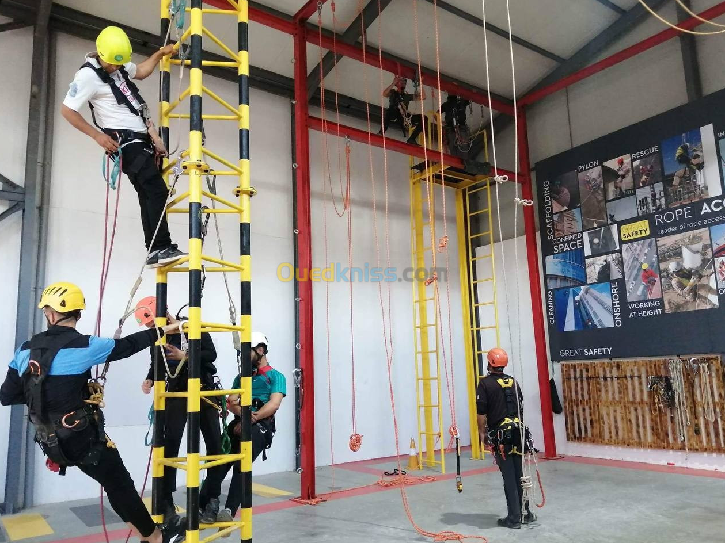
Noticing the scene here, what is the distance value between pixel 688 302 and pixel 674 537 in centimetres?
406

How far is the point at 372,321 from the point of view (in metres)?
9.49

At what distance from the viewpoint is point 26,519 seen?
18.6ft

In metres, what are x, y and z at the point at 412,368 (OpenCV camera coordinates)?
(0.90, 1.74, 9.82)

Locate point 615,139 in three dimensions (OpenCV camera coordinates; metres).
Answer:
(3.99, -2.08, 8.68)

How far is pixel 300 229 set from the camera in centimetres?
668

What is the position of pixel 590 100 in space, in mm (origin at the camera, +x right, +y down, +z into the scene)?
(3861, -2890, 9317)

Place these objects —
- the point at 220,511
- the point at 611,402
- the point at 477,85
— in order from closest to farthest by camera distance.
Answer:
the point at 220,511
the point at 611,402
the point at 477,85

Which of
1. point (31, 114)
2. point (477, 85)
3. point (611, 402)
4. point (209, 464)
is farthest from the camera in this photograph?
point (477, 85)

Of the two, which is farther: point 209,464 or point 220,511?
point 220,511

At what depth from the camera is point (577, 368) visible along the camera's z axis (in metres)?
8.92

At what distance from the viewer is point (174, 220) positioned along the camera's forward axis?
7.53m

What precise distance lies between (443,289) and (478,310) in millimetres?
960

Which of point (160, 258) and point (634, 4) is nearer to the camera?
point (160, 258)

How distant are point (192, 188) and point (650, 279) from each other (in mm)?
7164

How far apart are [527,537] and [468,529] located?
0.55m

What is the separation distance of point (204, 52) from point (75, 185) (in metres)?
2.59

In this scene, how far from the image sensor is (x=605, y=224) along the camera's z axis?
866 cm

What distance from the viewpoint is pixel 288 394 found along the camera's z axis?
822 cm

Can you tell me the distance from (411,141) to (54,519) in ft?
22.0

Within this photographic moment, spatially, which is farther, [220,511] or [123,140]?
[220,511]

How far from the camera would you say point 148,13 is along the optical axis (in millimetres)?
7290

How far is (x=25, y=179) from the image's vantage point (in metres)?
6.45
